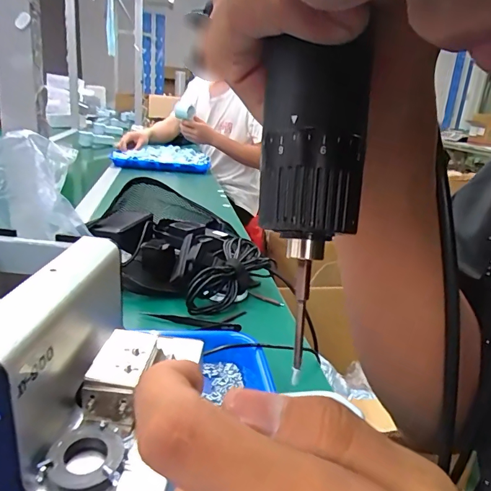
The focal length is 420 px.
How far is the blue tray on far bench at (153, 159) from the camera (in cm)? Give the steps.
Opposite edges: (110, 155), (210, 161)
Actual size ≈ 35.1 cm
Size in the image = √((210 - 110)² + (161 - 155)²) = 100 px
Distance = focal length · actual size / size in the image = 420 · 35.1 / 100 = 147.4 cm
